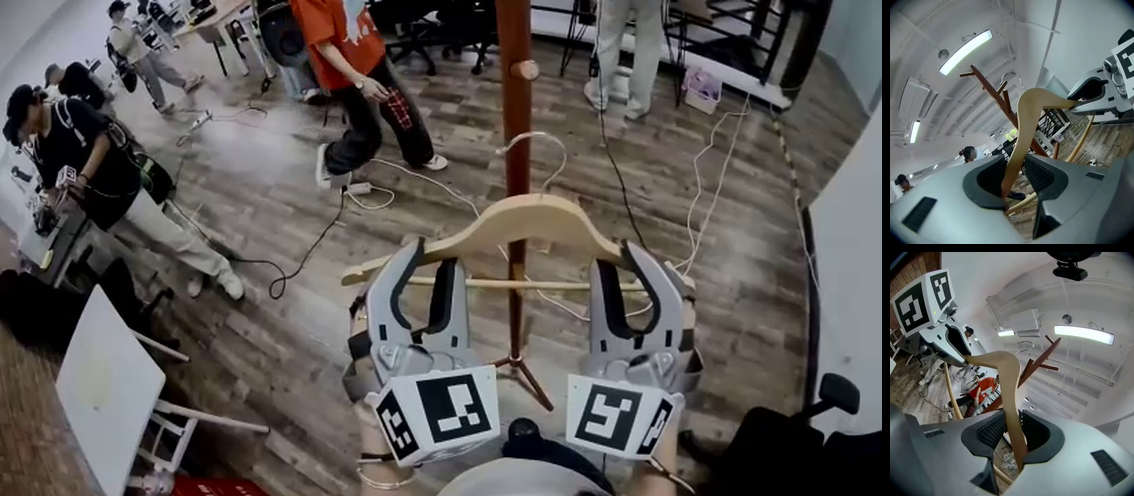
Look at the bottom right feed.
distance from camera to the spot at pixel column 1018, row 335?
211.4 centimetres
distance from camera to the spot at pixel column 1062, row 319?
96.8 centimetres
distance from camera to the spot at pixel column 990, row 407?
23.6 centimetres
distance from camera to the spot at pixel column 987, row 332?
354.5 centimetres
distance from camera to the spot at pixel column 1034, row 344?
268.6 centimetres
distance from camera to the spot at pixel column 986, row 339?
371.0 centimetres
